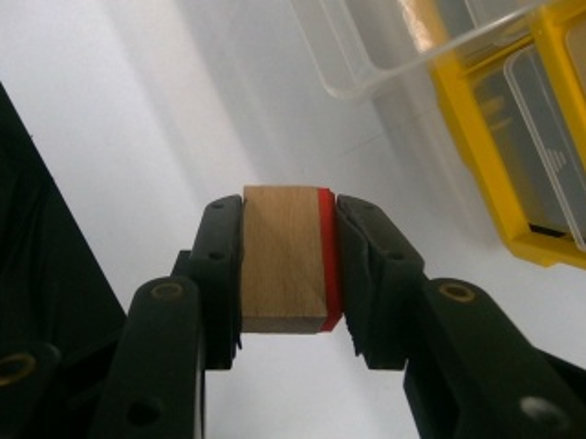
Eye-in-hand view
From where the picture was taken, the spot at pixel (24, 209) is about 36.0 cm away.
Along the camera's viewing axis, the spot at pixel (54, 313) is 36.0 cm out.
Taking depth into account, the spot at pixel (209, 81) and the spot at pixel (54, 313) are 26.3 cm apart.
